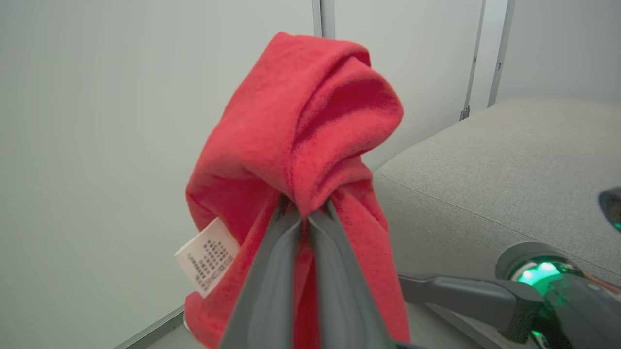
spatial distance the spot at pixel <547, 84> to the spot at pixel <415, 335> (m): 1.317
the spot at pixel <201, 136> to the spot at pixel <239, 19> straight line (m): 0.258
the spot at pixel <135, 282> distance to camera (m): 0.496
the spot at pixel <422, 219> camera depth (m): 0.459
farthest of the spot at pixel <547, 84> and the spot at pixel <415, 335>: spot at pixel <547, 84>
estimated depth of the spot at pixel <239, 19> (m): 0.487
